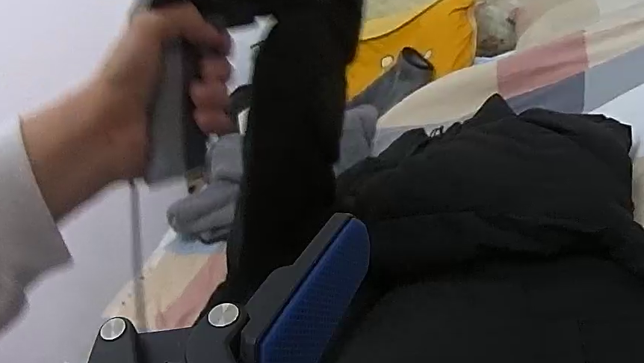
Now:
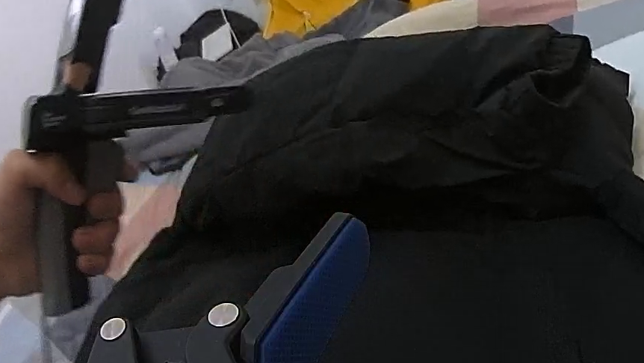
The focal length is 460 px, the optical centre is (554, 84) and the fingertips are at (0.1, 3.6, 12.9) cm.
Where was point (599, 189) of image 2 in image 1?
[603, 233]
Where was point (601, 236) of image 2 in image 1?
[604, 271]
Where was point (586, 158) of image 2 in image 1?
[592, 205]
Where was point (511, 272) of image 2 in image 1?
[529, 306]
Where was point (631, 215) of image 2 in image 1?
[630, 254]
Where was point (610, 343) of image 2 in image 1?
[611, 362]
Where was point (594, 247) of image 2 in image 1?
[599, 283]
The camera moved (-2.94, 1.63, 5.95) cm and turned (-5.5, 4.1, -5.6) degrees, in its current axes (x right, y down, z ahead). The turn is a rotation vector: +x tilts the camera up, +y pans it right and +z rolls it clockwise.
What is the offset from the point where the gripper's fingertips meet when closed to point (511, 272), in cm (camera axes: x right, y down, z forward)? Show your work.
Same point in image 1: (529, 306)
Lens distortion: significant, but it mostly cancels in the depth
Corrected for the turn = (529, 306) rotated by (5.5, -4.1, 5.6) degrees = (479, 250)
Disparity in x = 479 − 511 = -32 px
Pixels from centre = 479 − 554 = -75 px
Depth = (focal length × move right − pixels from centre × move ahead) ÷ disparity = (460 × (-2.94) − (-75) × 5.95) ÷ (-32) = (-1352.4 − (-446.25)) ÷ (-32) = -906.15 ÷ (-32) = 28.3 cm
Right of the camera ≈ -2.8 cm
Down from the camera ≈ 12.2 cm
From the fingertips = (right, down, depth) − fingertips = (-2.8, 12.2, 28.3) − (0.1, 3.6, 12.9) = (-2.9, 8.6, 15.4) cm
Is that point where the fingertips would close? no
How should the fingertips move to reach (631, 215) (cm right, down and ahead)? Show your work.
Same point in image 1: (630, 254)
Lens distortion: small
Corrected for the turn = (630, 254) rotated by (5.5, -4.1, 5.6) degrees = (581, 209)
Disparity in x = 581 − 631 = -50 px
Pixels from centre = 581 − 554 = 27 px
Depth = (focal length × move right − pixels from centre × move ahead) ÷ disparity = (460 × (-2.94) − 27 × 5.95) ÷ (-50) = (-1352.4 − 160.65) ÷ (-50) = -1513.05 ÷ (-50) = 30.3 cm
Right of the camera ≈ 5.2 cm
Down from the camera ≈ 8.9 cm
From the fingertips = (right, down, depth) − fingertips = (5.2, 8.9, 30.3) − (0.1, 3.6, 12.9) = (5.1, 5.3, 17.4) cm
Is that point where the fingertips would close? no
